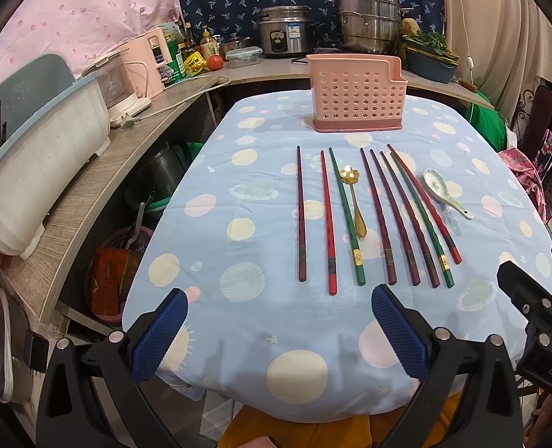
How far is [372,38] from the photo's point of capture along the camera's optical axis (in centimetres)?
59.0

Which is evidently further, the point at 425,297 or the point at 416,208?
the point at 416,208

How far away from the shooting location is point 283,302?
0.210 meters

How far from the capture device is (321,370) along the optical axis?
0.534 ft

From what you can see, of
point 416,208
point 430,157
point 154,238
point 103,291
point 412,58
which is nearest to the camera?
point 416,208

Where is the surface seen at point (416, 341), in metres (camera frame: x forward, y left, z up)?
(0.063, -0.051, -0.043)

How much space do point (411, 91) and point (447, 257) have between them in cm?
69.9

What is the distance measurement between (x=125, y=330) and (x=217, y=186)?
0.244 meters

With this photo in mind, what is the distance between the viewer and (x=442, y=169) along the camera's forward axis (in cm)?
29.2

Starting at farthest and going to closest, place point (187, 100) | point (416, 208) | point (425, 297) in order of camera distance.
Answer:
point (187, 100)
point (416, 208)
point (425, 297)

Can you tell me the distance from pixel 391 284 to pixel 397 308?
5.38 inches

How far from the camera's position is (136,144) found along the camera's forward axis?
0.353 metres

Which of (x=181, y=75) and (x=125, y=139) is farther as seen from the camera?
(x=181, y=75)

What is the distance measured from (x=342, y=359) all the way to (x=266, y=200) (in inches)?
8.40

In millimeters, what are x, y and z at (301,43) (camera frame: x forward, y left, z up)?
(733, -106, 777)

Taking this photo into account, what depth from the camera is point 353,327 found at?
0.183 m

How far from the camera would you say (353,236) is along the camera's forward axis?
24.1cm

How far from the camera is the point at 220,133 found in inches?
17.90

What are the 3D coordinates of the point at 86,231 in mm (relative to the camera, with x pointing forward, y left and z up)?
(239, 274, -12)

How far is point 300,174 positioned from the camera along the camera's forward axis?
1.063 feet

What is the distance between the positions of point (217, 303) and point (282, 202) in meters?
0.152

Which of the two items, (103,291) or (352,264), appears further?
(103,291)

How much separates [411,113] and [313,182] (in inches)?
14.53
